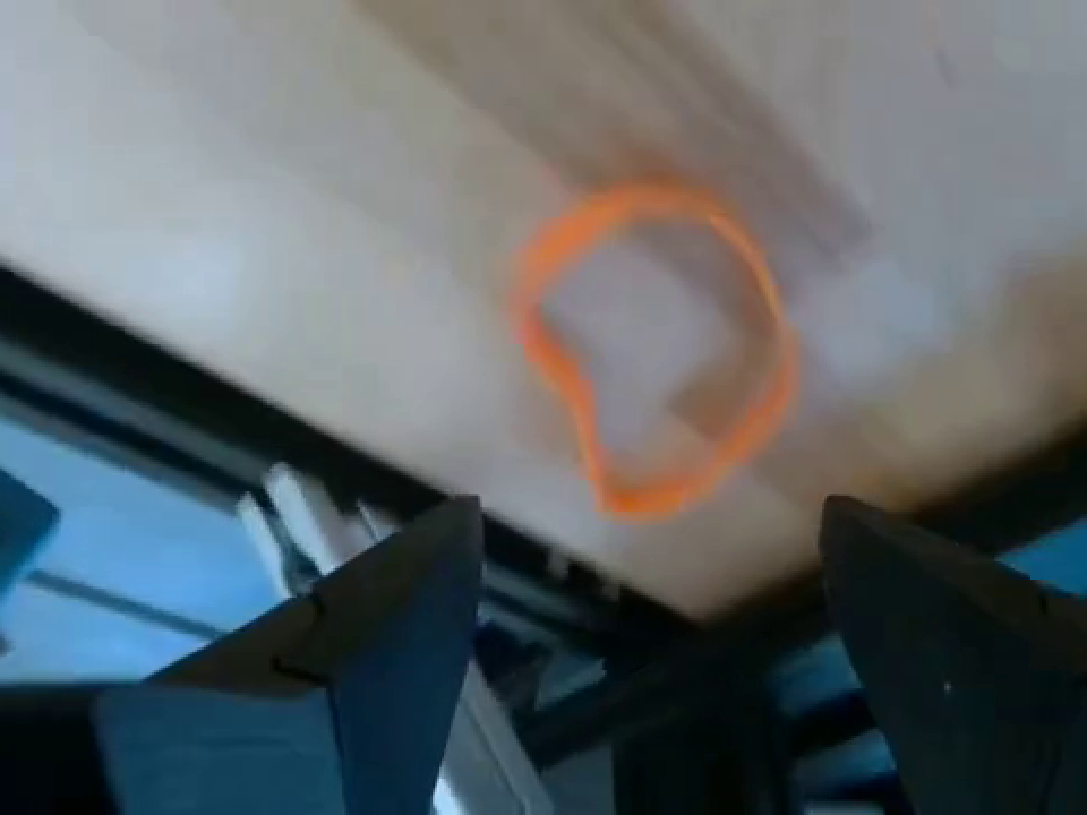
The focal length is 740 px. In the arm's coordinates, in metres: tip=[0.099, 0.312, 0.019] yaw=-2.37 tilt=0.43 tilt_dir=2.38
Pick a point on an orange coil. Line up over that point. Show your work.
Orange coil: at (637, 202)
Where the gripper would land: (649, 380)
Gap right in the image ≈ -0.003 m
Gap up in the image ≈ 0.035 m
Image right, in the arm's axes = (cos(yaw), sin(yaw)) = (cos(-2.37), sin(-2.37)) = (-0.717, -0.697)
Image up, in the arm's axes = (-sin(yaw), cos(yaw)) = (0.697, -0.717)
Move = gap right * image right + gap up * image up = -0.003 * (-0.717, -0.697) + 0.035 * (0.697, -0.717) = (0.027, -0.023) m
Goal = tip + move = (0.099, 0.312) + (0.027, -0.023) = (0.126, 0.289) m
Distance to move = sqrt(0.027^2 + (-0.023)^2) = 0.035 m
Lined up before moving (within 0.02 m)? 0.035 >= 0.02, so no
